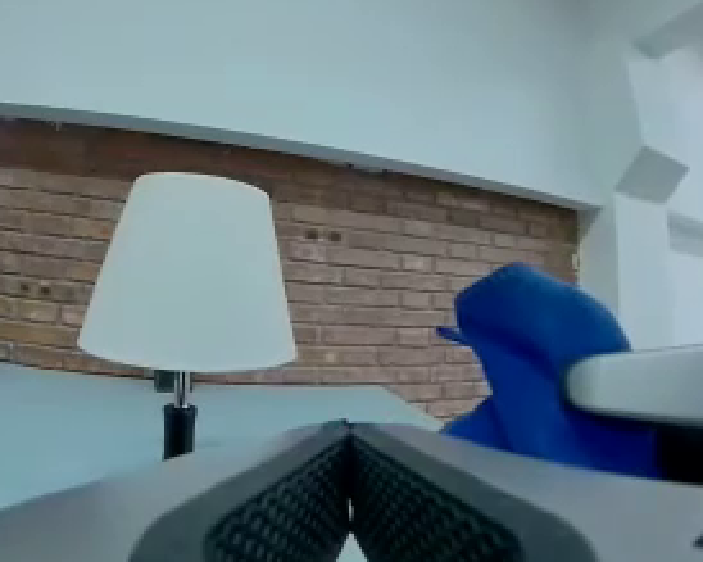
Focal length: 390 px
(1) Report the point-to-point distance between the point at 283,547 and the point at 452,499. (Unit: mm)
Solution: Roughly 41 millimeters.
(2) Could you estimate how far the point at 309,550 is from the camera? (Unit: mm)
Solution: The camera is 92 millimeters from the point at 309,550.
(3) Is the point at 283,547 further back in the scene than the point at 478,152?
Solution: nope
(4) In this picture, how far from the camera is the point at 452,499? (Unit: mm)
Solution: Around 74 millimeters.
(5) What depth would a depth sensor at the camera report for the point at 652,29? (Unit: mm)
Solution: Close to 1171 millimeters.
